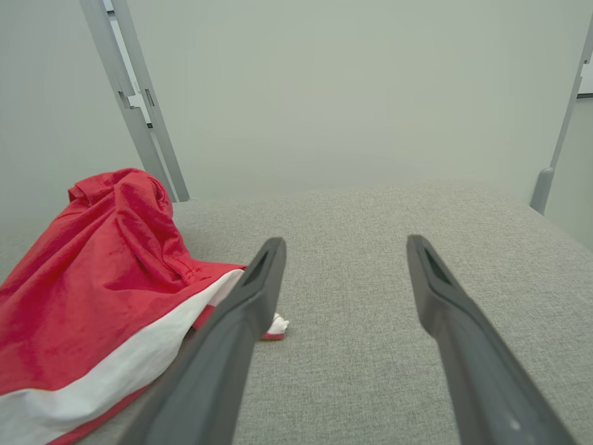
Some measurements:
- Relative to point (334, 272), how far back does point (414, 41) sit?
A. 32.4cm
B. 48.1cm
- A. 32.4cm
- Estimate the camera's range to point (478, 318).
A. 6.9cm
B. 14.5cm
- A. 6.9cm
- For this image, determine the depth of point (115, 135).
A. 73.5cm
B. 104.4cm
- A. 73.5cm
